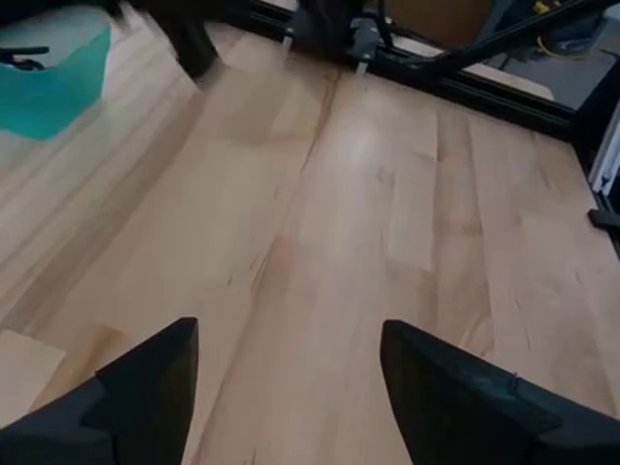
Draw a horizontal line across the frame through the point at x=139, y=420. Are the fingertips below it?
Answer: No
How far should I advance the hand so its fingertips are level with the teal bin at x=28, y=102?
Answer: 11.7 inches
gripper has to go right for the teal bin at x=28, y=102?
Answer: No
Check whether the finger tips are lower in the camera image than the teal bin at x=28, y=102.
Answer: Yes
